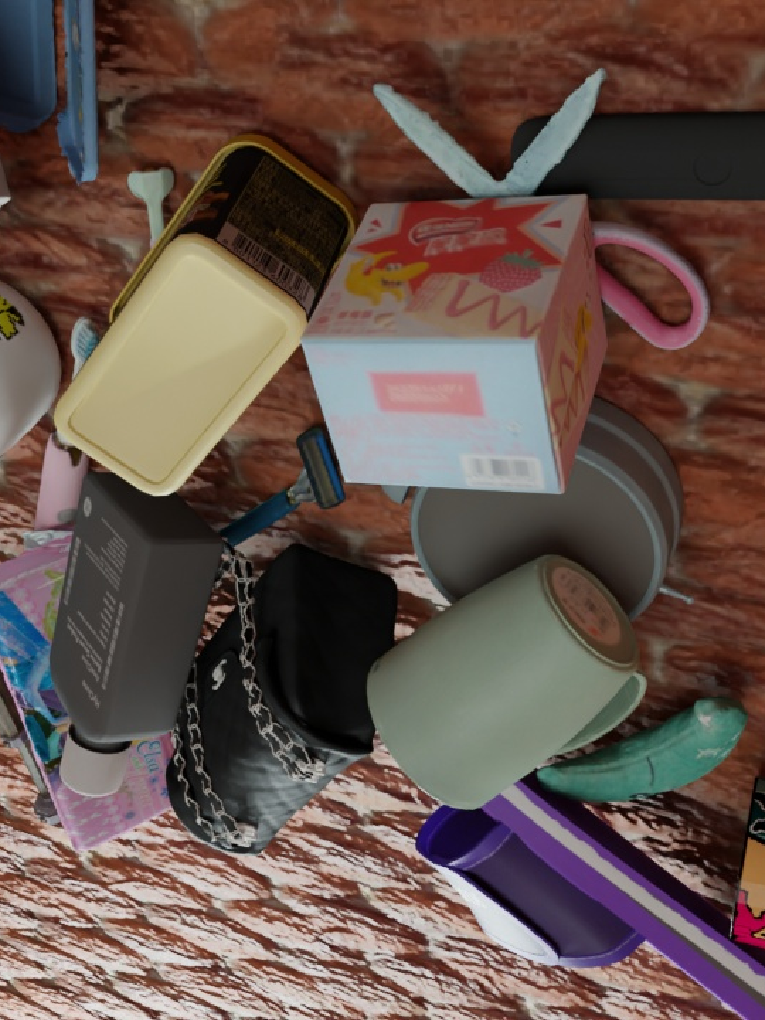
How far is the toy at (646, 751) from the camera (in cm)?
65.0
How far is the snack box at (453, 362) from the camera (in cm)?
51.8
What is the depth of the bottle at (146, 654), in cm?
70.0
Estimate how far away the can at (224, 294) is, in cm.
57.5
